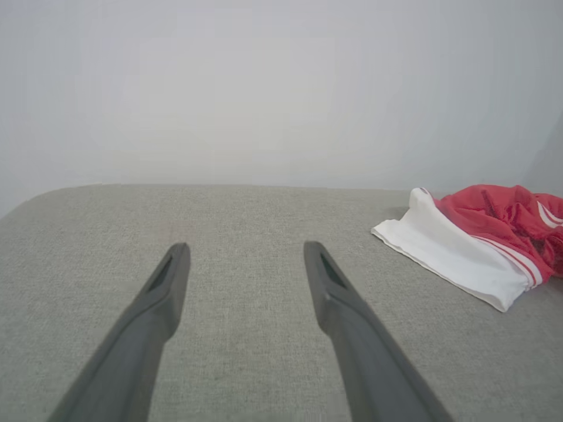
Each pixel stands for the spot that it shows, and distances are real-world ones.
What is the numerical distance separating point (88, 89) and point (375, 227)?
530mm

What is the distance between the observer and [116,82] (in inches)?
18.80

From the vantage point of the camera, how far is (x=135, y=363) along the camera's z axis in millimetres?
60

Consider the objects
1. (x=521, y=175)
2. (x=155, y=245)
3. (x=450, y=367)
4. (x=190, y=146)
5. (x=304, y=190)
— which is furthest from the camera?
(x=521, y=175)

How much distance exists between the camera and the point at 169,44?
459 mm

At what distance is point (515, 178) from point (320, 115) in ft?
1.70

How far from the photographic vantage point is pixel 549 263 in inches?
11.42

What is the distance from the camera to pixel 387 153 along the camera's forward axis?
63.6cm

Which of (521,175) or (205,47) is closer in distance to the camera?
(205,47)

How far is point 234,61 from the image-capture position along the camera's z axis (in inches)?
19.27

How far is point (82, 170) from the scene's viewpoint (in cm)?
55.3

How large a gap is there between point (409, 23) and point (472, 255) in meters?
0.42

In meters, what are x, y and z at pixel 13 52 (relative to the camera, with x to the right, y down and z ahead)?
(-0.459, -0.273, 0.424)

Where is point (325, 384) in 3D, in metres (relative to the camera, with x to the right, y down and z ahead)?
(0.029, 0.116, 0.197)

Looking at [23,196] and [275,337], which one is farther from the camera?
[23,196]

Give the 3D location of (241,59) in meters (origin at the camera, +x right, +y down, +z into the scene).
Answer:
(-0.069, -0.266, 0.490)

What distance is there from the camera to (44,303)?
0.22 metres

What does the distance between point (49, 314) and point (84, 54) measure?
1.469ft

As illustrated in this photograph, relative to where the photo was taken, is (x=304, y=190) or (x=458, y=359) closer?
(x=458, y=359)

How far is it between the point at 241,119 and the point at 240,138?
1.43 inches

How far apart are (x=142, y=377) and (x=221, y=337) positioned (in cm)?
16.5

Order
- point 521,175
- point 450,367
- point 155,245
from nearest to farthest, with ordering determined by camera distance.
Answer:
1. point 450,367
2. point 155,245
3. point 521,175

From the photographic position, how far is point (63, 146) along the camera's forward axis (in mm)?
521
